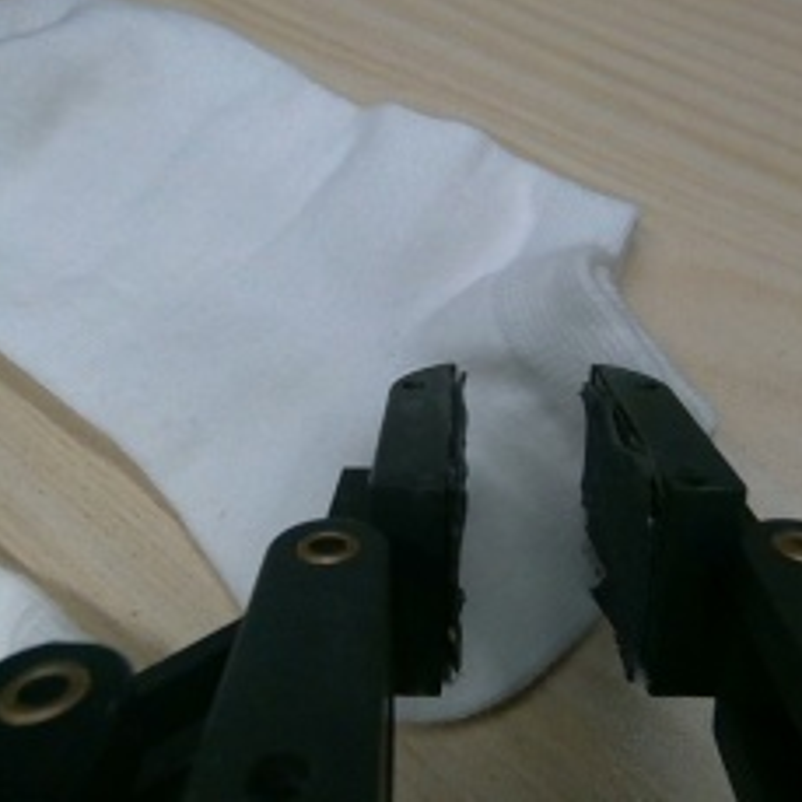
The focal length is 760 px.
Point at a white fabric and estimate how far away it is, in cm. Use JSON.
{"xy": [225, 243], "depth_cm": 12.7}
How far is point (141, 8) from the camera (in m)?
0.165
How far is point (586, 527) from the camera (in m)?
0.093
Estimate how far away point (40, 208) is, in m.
0.144
